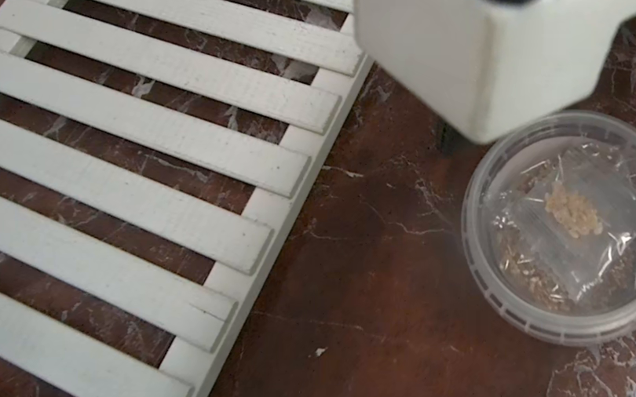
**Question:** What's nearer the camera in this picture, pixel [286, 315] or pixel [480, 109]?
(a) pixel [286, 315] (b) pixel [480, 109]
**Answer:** (b)

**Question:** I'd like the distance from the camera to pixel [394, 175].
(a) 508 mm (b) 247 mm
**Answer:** (b)

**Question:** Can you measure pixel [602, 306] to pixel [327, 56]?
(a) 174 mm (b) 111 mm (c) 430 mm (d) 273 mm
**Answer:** (a)

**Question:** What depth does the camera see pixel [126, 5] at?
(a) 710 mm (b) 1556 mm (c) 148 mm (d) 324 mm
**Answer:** (d)

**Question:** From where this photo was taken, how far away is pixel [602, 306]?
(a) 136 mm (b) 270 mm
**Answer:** (a)

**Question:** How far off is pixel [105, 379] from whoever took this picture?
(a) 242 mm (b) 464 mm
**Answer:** (a)

